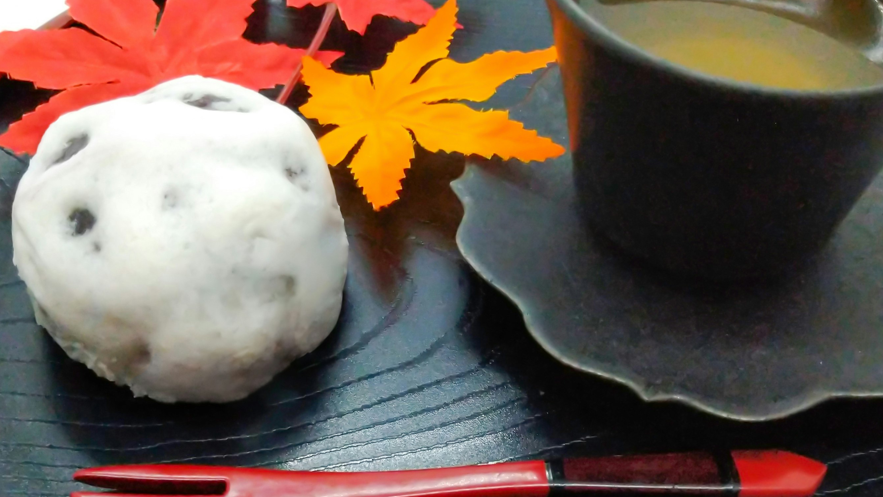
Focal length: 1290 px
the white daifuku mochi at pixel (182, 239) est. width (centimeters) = 6.0
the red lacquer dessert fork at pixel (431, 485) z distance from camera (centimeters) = 21.9
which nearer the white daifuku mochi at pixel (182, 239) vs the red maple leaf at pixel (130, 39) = white daifuku mochi
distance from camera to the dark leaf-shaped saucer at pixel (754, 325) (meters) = 0.235
